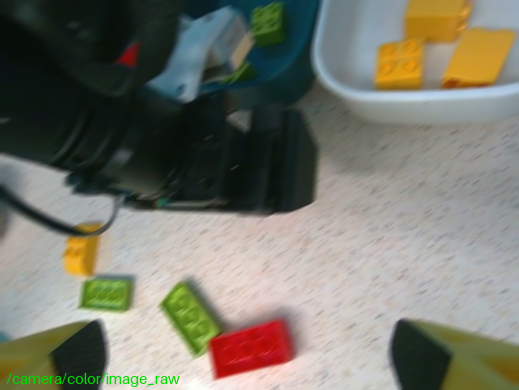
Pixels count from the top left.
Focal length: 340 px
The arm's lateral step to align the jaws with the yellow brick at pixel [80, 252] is 19 cm to the left.
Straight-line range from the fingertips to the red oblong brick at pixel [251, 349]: 19 cm.
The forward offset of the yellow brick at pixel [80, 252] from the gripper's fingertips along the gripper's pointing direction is 25 cm.
